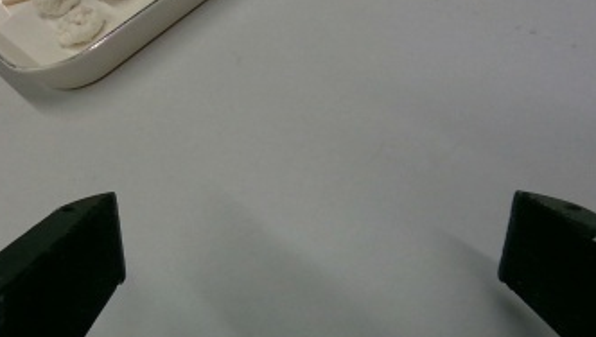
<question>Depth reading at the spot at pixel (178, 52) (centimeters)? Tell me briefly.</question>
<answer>18.0 cm or so.</answer>
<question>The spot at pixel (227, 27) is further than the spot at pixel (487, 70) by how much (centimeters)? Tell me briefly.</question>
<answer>Something like 3.7 cm.</answer>
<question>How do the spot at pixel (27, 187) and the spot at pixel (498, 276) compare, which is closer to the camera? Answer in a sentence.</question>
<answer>The spot at pixel (498, 276) sits closer.</answer>
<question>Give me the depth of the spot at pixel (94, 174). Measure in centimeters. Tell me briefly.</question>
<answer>14.4 cm or so.</answer>
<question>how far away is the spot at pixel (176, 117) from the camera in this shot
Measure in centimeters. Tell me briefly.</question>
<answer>15.6 cm, roughly.</answer>
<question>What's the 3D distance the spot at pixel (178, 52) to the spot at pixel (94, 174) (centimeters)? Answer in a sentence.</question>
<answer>I get 7.0 cm.</answer>
